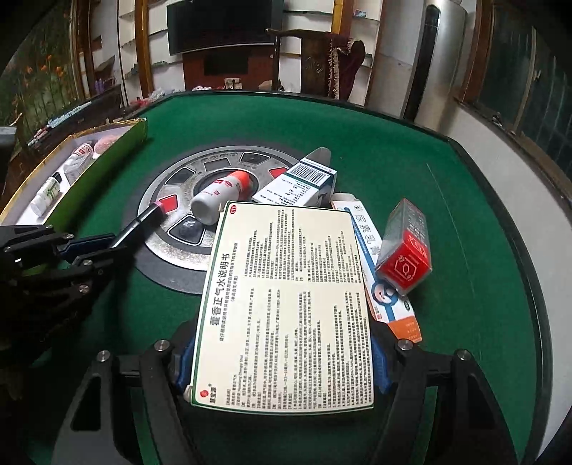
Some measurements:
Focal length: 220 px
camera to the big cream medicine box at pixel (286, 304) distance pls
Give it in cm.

8.6 cm.

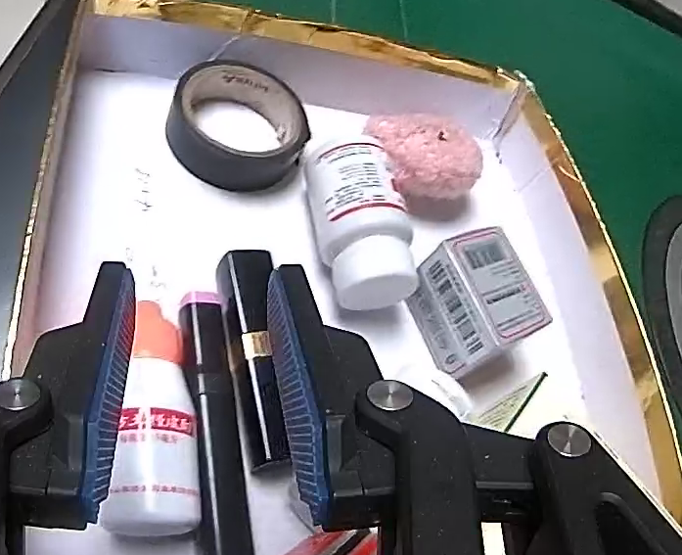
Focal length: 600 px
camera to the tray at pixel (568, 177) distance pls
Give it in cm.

27.3 cm.

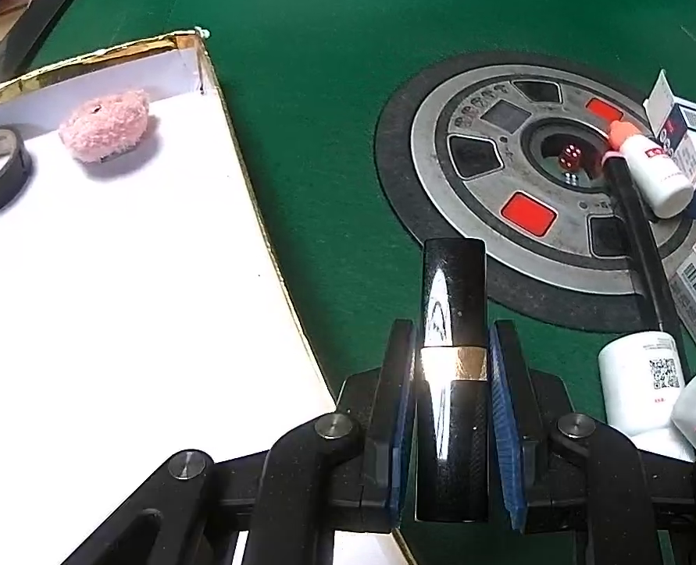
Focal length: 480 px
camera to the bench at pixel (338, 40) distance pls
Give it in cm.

31.9 cm.

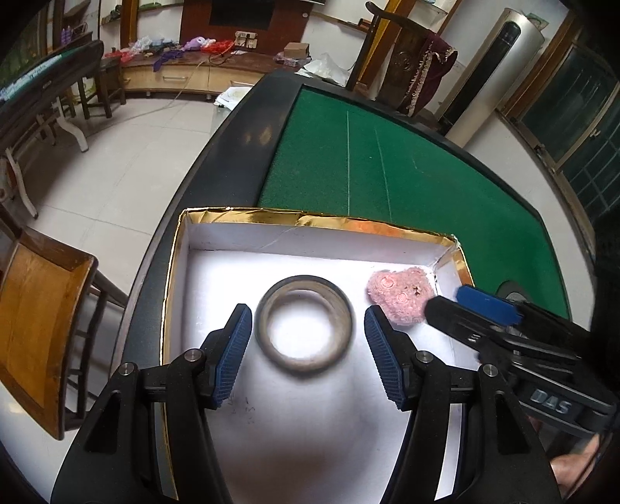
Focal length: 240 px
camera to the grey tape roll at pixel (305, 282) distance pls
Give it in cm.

15.2 cm.

